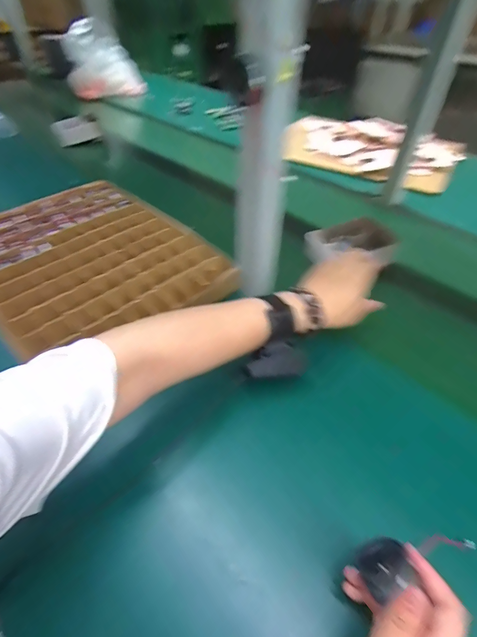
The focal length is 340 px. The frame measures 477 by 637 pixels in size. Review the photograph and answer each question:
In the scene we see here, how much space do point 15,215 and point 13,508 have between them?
1.743 ft

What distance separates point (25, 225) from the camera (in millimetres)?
581

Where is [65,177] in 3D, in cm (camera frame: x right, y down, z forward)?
(-64.2, -52.5, 125.0)

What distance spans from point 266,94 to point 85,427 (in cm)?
32.6

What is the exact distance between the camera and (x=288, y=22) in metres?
0.286

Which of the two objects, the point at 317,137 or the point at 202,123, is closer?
the point at 317,137

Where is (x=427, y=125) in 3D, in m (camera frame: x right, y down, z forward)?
(0.350, -0.356, 0.620)

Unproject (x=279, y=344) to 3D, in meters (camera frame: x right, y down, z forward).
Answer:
(0.047, 0.029, 0.383)

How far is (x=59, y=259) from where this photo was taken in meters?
0.518

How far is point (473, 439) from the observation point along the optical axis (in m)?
0.422

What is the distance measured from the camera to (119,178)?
45.00 inches

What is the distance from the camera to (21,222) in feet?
1.920

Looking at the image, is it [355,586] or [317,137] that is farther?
[317,137]

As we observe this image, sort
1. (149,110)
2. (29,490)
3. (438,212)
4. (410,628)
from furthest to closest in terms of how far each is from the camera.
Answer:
(149,110) → (438,212) → (29,490) → (410,628)

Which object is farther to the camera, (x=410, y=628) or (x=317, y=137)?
(x=317, y=137)

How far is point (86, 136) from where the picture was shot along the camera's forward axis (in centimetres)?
94.9

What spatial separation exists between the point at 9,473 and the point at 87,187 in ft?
2.028

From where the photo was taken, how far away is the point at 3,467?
0.201 metres

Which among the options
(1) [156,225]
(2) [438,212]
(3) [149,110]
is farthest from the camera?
(3) [149,110]

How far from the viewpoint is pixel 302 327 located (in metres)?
0.374

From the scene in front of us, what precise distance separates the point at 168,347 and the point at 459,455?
15.33 inches

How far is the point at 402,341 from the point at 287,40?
14.86 inches

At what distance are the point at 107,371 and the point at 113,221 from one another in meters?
0.403
